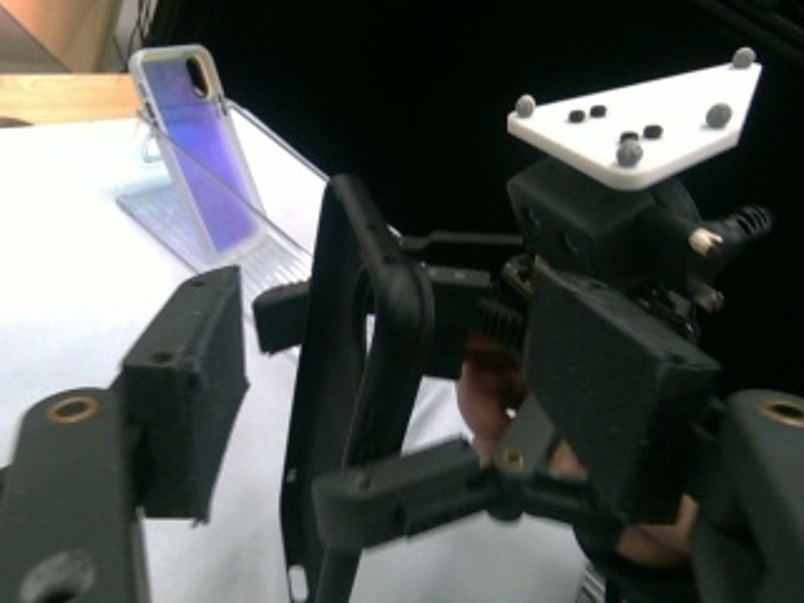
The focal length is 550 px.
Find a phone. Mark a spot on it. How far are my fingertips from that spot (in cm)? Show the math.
Where the fingertips would meet: pixel (380, 311), depth ≈ 11.2 cm
Phone: pixel (174, 69), depth ≈ 37.8 cm
Forward = object depth − fingertip depth = 37.8 − 11.2 = 26.6 cm
Right of the fingertips ≈ -11.9 cm
Down from the fingertips ≈ -16.4 cm
Total distance = √(forward² + right² + down²) = √(26.6² + (-11.9)² + (-16.4)²) = 33.4 cm
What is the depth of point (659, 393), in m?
0.071
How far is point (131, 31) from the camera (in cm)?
165.1
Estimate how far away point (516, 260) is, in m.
0.202
